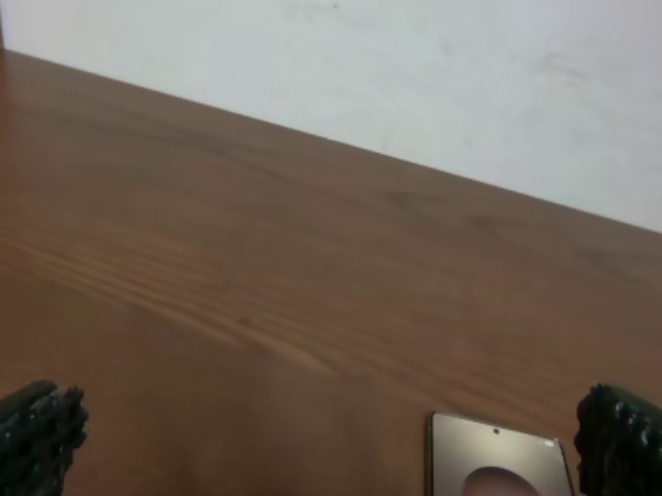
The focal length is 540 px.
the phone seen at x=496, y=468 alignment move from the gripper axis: right 0.088 m and down 0.168 m
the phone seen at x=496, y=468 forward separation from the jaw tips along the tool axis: 0.125 m
